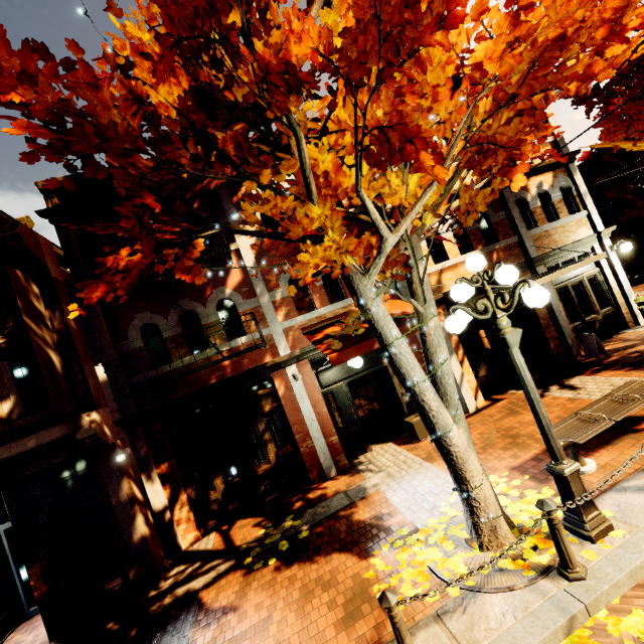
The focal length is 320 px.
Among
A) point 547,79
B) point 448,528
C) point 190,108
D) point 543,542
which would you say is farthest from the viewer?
point 448,528

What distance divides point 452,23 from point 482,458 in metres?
6.92

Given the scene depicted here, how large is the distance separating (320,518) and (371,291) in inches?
199

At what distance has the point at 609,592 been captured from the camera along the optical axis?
3254 millimetres

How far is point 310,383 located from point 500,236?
24.9 feet

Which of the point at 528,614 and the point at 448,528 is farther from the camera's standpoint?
the point at 448,528

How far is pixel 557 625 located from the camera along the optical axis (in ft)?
10.2

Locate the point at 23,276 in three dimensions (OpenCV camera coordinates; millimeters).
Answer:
(-5766, -885, 6223)

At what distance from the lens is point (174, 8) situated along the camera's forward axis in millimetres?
2000

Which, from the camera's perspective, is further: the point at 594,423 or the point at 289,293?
the point at 594,423

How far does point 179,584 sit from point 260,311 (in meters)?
6.04

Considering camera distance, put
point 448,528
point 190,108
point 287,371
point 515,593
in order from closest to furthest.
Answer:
point 190,108 → point 515,593 → point 448,528 → point 287,371

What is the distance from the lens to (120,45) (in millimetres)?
3230

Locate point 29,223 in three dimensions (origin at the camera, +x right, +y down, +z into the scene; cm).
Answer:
(-1440, -483, 1586)

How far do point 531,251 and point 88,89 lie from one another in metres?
11.4

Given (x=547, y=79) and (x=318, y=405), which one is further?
(x=318, y=405)

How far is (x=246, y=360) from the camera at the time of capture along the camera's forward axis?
852cm

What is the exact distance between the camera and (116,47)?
3264 millimetres

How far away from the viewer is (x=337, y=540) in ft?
18.8

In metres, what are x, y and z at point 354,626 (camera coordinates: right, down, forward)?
(0.40, 3.74, 3.96)

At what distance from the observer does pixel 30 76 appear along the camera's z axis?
2203 millimetres

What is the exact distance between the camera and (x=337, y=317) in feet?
30.1

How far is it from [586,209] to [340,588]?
43.2 ft
